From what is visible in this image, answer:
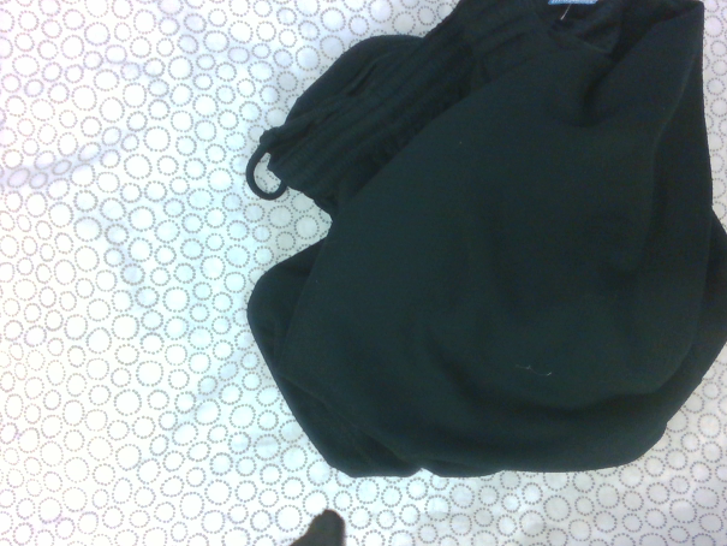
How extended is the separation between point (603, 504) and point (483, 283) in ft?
0.631

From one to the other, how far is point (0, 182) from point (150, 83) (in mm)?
125

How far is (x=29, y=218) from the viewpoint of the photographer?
0.507m

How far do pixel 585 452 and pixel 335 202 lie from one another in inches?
8.95

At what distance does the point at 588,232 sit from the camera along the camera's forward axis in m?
0.448

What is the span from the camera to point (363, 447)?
475 mm

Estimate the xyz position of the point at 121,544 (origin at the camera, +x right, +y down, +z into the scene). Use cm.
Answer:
(-16.4, 18.4, 50.2)

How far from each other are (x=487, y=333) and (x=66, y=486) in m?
0.301

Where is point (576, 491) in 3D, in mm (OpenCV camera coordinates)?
(148, 152, 510)

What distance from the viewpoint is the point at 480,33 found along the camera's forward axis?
0.451 meters

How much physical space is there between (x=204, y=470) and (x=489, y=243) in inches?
9.72

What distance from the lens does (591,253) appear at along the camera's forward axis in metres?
0.449

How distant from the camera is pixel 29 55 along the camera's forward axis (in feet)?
1.705

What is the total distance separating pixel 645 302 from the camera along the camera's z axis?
0.447m

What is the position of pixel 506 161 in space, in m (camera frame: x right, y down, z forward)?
(0.086, -0.067, 0.440)

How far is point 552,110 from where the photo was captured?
44.1cm

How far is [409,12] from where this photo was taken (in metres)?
0.529

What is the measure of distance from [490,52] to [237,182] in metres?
0.193
